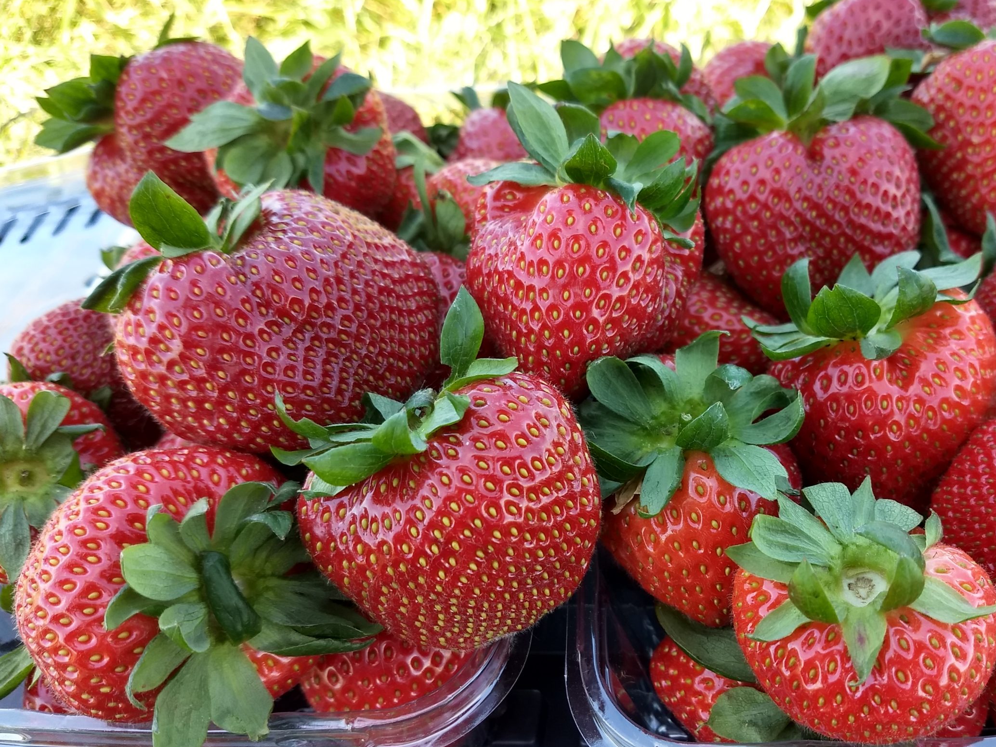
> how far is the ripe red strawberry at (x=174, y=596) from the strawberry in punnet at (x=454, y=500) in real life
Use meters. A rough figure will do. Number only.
0.04
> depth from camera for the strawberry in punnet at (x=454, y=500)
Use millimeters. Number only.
159
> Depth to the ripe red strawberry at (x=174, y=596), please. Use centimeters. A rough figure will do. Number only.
16
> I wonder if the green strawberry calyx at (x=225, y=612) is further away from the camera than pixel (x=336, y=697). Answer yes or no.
No.
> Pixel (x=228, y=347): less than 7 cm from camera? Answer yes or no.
No.
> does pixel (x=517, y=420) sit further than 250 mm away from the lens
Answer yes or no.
No.
